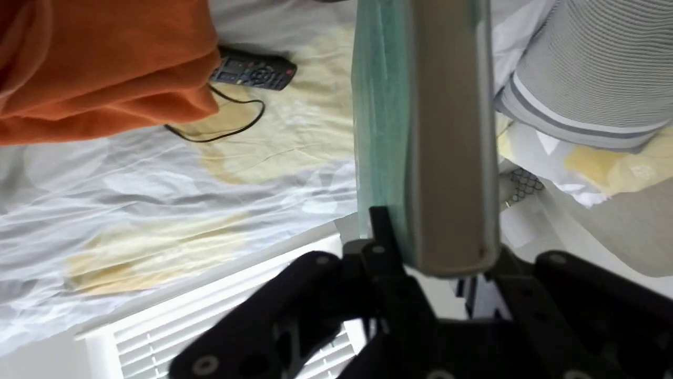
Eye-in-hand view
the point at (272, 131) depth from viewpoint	622mm
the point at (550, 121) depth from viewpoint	763mm
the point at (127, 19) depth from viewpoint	283mm
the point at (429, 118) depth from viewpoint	106mm
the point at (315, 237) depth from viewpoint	1207mm
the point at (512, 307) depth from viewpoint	91mm
